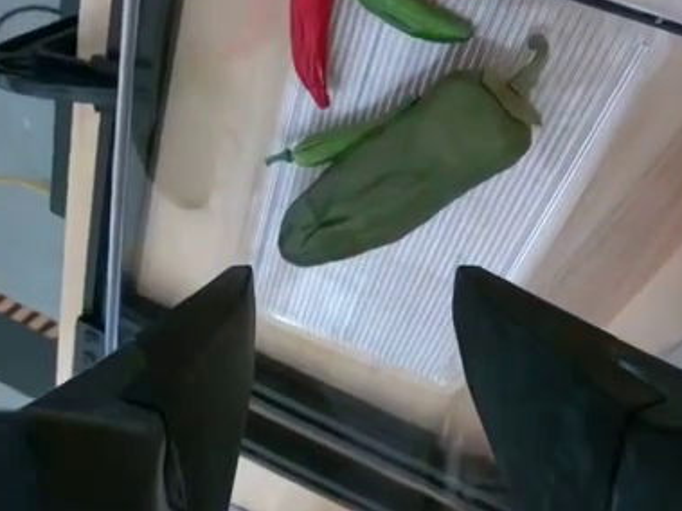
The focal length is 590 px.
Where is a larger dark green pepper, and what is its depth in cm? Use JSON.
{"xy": [452, 141], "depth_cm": 20.0}
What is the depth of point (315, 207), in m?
0.237
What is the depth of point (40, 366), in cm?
209.6
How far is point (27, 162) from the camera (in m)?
1.579
